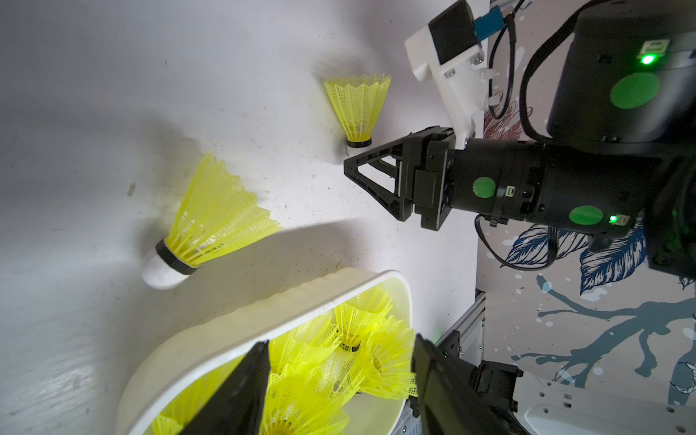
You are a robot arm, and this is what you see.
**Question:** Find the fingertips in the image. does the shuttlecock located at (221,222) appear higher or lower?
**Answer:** higher

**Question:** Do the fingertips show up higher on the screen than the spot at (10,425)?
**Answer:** yes

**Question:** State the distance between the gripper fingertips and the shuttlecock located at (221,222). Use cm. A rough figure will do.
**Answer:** 10 centimetres

